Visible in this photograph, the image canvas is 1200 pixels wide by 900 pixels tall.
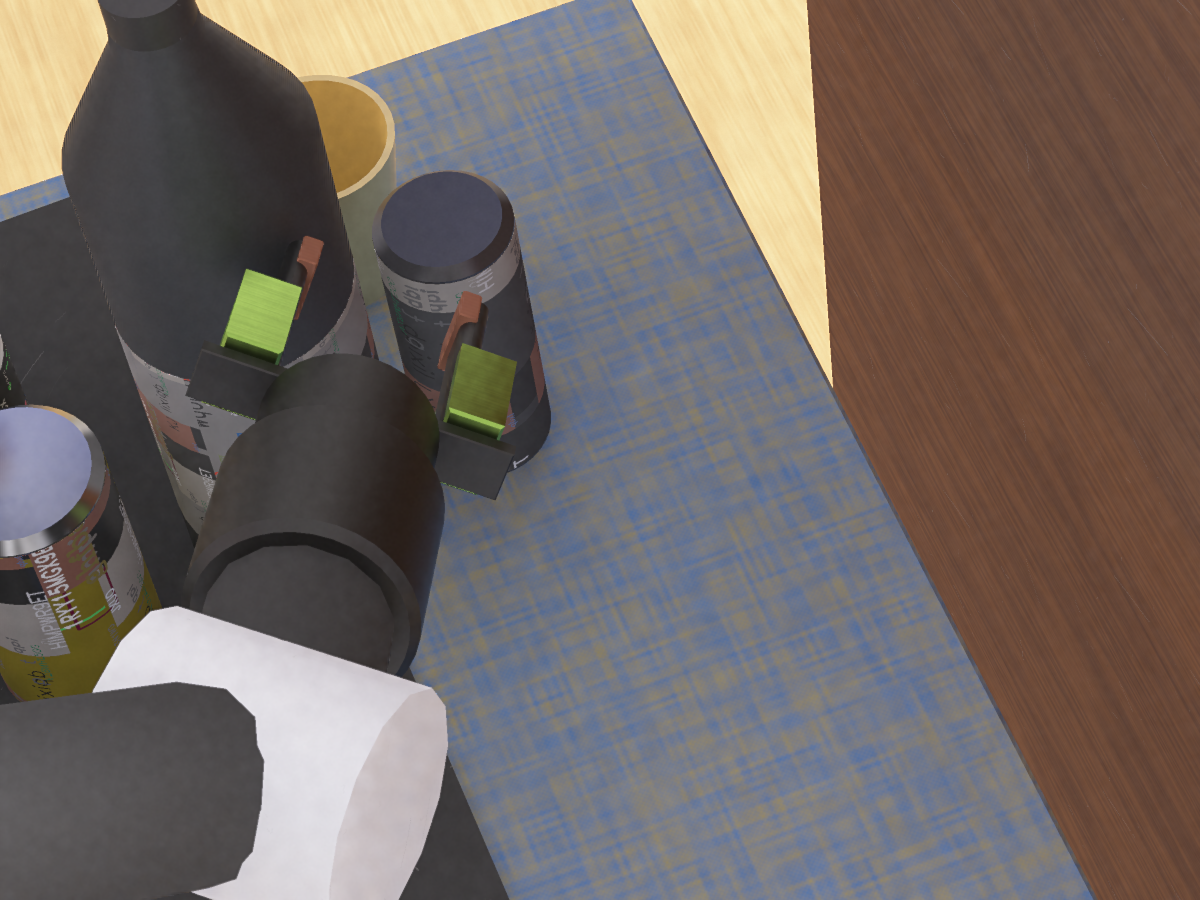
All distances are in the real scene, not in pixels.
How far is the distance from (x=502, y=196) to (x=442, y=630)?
0.566ft

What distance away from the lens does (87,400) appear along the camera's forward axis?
1.38m

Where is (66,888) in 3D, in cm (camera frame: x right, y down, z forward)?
(-13.3, 11.0, 84.4)

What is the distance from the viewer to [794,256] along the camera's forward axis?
218.6cm

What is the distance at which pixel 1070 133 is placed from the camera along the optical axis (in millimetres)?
1228

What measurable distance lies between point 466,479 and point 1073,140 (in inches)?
11.22

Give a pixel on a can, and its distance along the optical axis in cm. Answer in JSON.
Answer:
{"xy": [62, 557], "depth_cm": 120.1}

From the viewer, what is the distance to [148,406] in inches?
48.18

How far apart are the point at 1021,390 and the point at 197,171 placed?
447 millimetres

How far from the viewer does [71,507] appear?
1.20 m

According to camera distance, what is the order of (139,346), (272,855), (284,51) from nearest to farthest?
(272,855) < (139,346) < (284,51)

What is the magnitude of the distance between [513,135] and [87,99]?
348mm

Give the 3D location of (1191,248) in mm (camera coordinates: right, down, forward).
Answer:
(200, -68, 1140)

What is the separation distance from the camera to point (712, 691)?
127.2 cm

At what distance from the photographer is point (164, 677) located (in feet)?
2.98

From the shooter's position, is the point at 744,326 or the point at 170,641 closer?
the point at 170,641

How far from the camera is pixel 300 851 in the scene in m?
0.89
